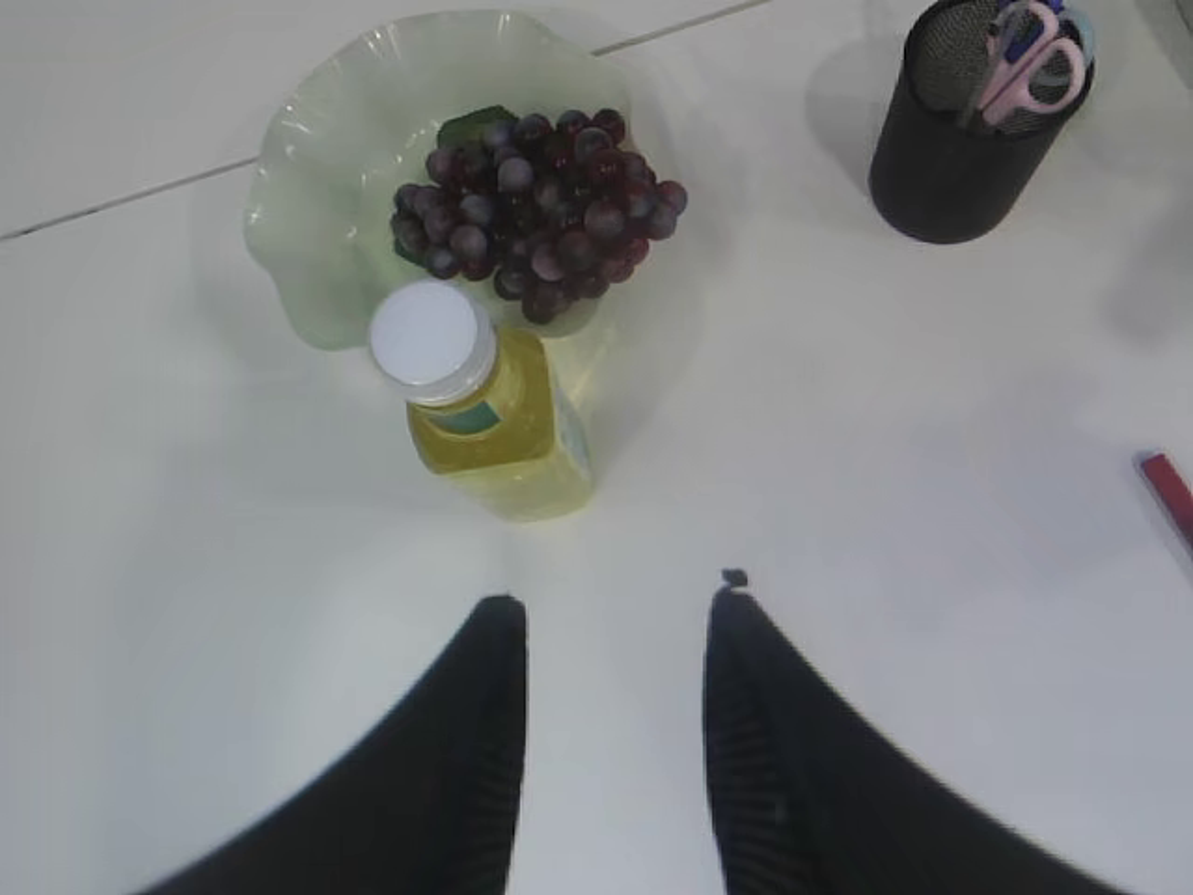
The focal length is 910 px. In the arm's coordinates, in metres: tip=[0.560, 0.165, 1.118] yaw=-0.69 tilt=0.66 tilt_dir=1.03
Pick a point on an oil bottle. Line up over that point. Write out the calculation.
Oil bottle: at (489, 409)
Spot straight below the gripper: (686, 686)
Offset right in the picture ≈ -0.067 m
Offset up in the picture ≈ 0.099 m
Picture right, in the arm's axes = (cos(yaw), sin(yaw)) = (cos(-0.69), sin(-0.69)) = (0.771, -0.637)
Picture up, in the arm's axes = (-sin(yaw), cos(yaw)) = (0.637, 0.771)
Move = offset right × picture right + offset up × picture up = -0.067 × (0.771, -0.637) + 0.099 × (0.637, 0.771) = (0.011, 0.119) m
Target = tip + move = (0.560, 0.165) + (0.011, 0.119) = (0.571, 0.284) m
Length of the move = √(0.011² + 0.119²) = 0.120 m
Lined up to begin with (within 0.02 m)? 0.120 ≥ 0.02, so no
